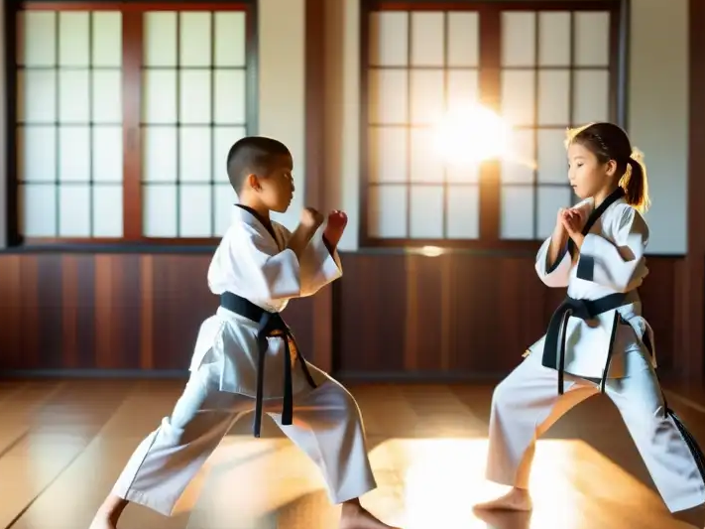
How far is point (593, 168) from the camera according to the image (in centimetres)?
345

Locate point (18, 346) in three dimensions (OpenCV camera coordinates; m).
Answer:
(-1.76, 0.43, 6.63)

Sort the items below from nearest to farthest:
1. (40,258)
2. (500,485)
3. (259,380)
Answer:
1. (259,380)
2. (500,485)
3. (40,258)

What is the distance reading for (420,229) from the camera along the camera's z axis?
6855 mm

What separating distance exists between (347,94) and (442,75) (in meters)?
0.52

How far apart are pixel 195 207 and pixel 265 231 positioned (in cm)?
362

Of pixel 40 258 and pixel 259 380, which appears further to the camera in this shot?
pixel 40 258

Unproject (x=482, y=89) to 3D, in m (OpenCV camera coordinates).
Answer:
(0.69, -0.93, 6.81)

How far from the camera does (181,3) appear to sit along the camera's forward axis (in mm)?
6672

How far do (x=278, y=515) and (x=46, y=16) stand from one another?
3.94m

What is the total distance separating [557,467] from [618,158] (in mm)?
1311

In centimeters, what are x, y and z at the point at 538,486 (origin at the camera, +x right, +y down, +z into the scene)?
(59, 70, 403)

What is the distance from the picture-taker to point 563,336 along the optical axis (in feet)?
11.3

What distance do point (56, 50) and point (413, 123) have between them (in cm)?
194

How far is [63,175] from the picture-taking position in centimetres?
677

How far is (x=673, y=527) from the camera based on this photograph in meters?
3.53

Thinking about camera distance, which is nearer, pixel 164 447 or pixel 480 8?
pixel 164 447

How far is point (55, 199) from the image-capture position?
267 inches

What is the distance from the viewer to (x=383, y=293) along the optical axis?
6.74 m

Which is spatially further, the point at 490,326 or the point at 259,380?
the point at 490,326

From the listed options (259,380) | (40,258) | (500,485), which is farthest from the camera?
(40,258)

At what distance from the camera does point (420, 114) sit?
6830 mm

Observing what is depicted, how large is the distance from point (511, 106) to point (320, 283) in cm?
387
